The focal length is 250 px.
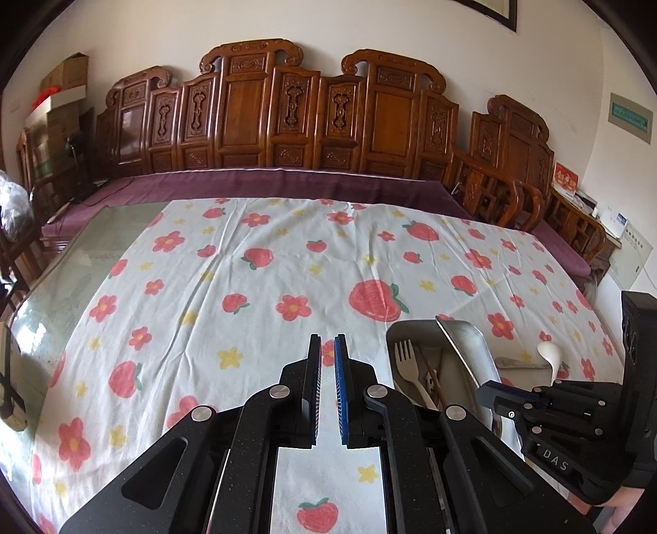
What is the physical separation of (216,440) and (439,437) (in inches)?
2.72

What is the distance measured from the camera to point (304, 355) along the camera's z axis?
0.27m

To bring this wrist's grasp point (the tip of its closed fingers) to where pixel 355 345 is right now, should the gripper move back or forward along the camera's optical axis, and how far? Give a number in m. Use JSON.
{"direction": "forward", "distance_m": 0.157}

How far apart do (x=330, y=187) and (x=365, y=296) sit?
679mm

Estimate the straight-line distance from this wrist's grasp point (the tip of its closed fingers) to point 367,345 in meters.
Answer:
0.17

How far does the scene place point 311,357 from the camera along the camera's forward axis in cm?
10.2

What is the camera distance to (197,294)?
320mm

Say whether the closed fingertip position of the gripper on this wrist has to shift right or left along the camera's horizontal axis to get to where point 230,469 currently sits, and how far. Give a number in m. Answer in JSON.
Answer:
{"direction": "left", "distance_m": 0.024}

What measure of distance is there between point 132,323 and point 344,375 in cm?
32.8

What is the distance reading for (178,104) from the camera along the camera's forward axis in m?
0.89

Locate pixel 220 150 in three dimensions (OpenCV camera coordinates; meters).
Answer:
(-0.525, -0.629, 1.036)

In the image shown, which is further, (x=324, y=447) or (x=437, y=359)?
(x=437, y=359)

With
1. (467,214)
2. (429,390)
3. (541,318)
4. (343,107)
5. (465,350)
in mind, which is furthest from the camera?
(343,107)

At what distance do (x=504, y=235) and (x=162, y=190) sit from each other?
1.24 meters

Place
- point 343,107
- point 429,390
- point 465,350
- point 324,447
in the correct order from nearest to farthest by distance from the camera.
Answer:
point 324,447 < point 429,390 < point 465,350 < point 343,107

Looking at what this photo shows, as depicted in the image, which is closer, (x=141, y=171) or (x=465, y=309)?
(x=465, y=309)

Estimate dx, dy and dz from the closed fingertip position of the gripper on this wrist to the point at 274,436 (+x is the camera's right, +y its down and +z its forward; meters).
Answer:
(-0.016, 0.013, -0.065)

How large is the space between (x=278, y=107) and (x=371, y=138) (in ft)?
1.51

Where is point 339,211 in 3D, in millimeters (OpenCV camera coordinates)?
(26, -147, 534)

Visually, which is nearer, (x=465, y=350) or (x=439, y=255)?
(x=465, y=350)

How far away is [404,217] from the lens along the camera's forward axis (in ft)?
1.80

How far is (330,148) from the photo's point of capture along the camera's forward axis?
1.06 meters

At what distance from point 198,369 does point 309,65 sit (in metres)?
1.28

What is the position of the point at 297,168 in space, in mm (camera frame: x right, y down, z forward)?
(-142, -512, 1077)

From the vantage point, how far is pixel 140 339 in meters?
0.25

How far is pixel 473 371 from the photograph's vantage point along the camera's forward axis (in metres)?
0.25

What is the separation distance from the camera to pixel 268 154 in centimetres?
106.0
